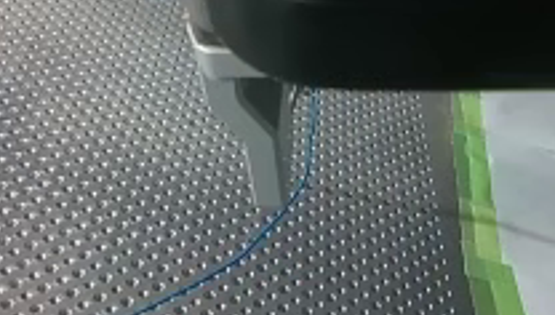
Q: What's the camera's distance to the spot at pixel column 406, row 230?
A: In camera coordinates, the spot at pixel column 406, row 230 has a depth of 77.1 cm.
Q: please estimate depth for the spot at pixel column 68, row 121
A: The distance from the camera to the spot at pixel column 68, row 121 is 78.1 cm.
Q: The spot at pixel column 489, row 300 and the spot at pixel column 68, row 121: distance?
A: distance from the spot at pixel column 489, row 300 to the spot at pixel column 68, row 121 is roughly 42.3 cm
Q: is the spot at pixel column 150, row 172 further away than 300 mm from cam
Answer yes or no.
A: yes
